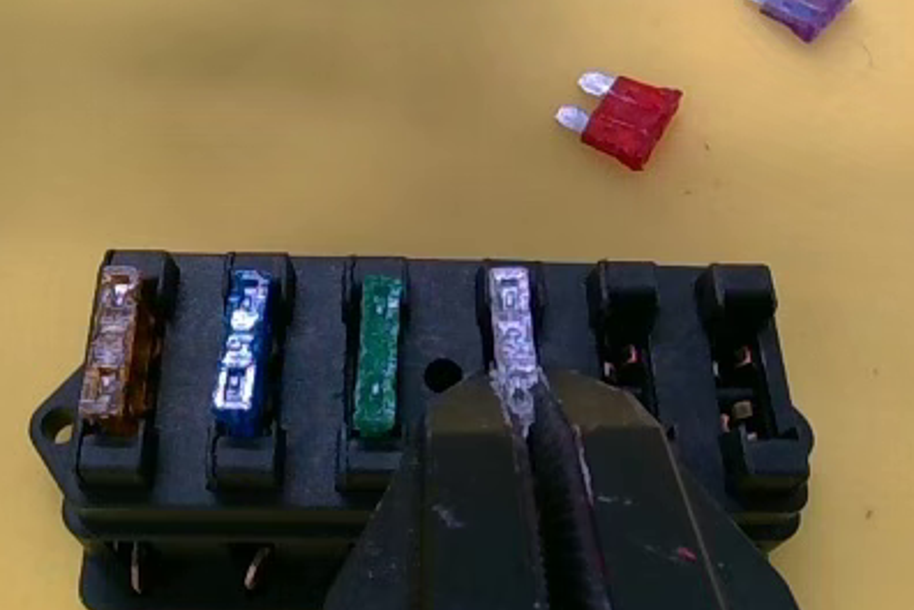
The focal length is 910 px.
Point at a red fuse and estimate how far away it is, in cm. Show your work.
Position in the image: (631, 118)
Edges: (581, 89), (662, 133)
Span in pixels = √((662 - 581)² + (133 - 89)²) = 92 px
Actual span ≈ 1.7 cm
Depth = focal length · actual span / span in pixels = 910 · 1.7 / 92 = 16.8 cm
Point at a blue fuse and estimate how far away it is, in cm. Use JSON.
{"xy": [241, 393], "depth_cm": 10.6}
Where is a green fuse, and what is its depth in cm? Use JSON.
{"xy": [375, 417], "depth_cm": 10.7}
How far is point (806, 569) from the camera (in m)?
0.12
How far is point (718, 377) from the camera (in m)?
0.12
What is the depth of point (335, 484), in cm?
10.8
